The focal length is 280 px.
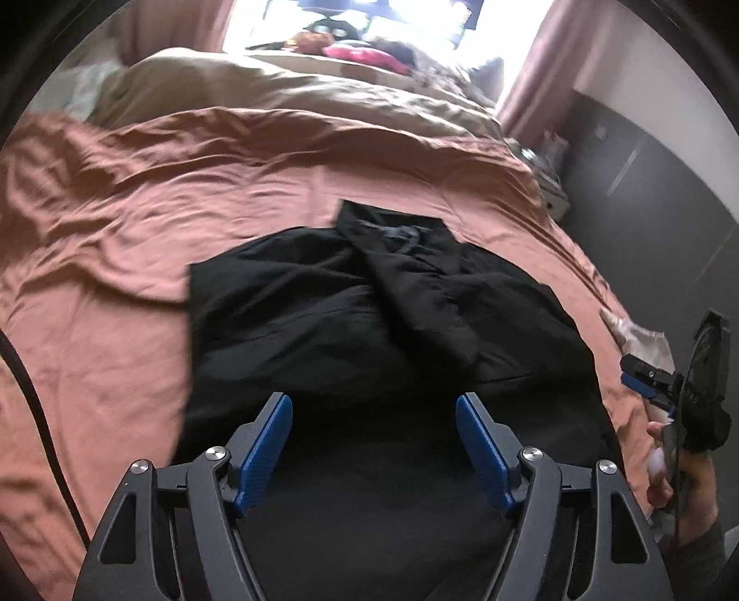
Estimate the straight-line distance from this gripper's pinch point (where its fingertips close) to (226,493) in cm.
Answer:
8.2

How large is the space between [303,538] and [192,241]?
34.8cm

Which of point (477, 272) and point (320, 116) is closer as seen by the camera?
point (477, 272)

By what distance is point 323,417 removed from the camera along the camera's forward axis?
20.4 cm

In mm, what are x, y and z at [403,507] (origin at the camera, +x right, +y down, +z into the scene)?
(24, 135, 174)

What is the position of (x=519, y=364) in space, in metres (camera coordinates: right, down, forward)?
(0.169, 0.049, 0.289)

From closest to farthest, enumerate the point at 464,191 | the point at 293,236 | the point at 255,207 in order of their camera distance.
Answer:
the point at 293,236 < the point at 255,207 < the point at 464,191

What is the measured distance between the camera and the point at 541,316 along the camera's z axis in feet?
1.143

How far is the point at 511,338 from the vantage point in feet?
1.023

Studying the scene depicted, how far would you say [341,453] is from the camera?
0.196m

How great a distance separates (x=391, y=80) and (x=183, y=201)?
130.4 cm

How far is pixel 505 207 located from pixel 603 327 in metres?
0.382

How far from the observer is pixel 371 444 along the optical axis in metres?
0.207

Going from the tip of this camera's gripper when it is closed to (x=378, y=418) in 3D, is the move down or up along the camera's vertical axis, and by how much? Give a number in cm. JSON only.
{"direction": "down", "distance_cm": 4.4}

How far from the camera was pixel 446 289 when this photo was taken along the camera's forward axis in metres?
0.326

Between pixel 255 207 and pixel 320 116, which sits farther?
pixel 320 116

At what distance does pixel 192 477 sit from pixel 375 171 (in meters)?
0.607

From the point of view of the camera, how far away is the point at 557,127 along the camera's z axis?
3.941 ft

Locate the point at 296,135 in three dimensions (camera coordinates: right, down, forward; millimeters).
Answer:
(-151, -383, 482)

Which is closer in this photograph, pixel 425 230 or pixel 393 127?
pixel 425 230

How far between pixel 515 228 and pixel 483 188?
13.7 cm

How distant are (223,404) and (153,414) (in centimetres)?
8.1

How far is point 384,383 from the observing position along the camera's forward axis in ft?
0.745

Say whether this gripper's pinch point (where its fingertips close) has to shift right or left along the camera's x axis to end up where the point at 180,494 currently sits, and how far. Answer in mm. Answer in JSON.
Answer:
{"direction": "left", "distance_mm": 54}

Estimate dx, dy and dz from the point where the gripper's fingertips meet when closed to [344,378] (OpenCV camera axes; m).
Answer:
(-0.019, 0.009, 0.084)

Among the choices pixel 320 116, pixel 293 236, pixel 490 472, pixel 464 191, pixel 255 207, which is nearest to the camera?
pixel 490 472

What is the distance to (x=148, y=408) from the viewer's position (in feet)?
0.582
